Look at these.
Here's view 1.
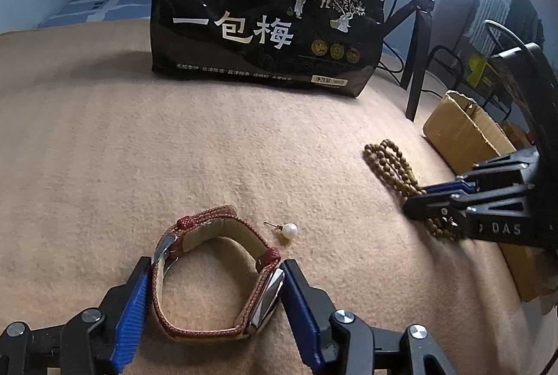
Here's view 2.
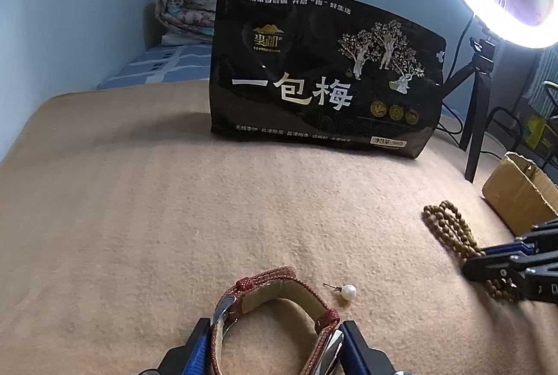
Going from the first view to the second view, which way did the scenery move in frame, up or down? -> Down
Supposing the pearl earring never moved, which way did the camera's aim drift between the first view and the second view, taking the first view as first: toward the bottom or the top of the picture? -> The top
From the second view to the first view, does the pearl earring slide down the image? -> No
